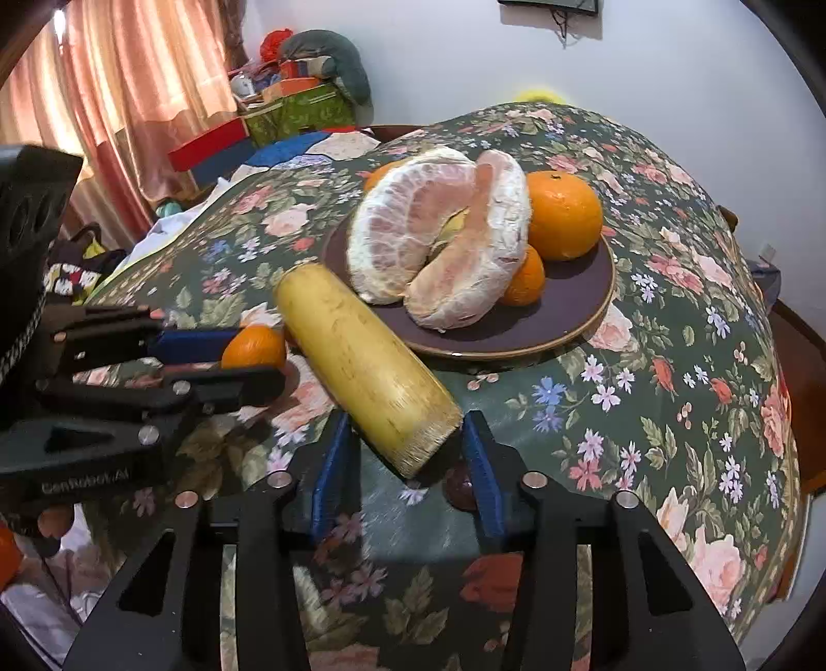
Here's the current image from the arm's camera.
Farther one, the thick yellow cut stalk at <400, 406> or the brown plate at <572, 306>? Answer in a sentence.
The farther one is the brown plate.
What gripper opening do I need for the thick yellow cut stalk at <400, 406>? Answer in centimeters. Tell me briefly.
Somewhere near 3.3 cm.
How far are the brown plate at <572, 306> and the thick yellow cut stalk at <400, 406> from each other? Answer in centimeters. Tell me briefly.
Approximately 11.9 cm.
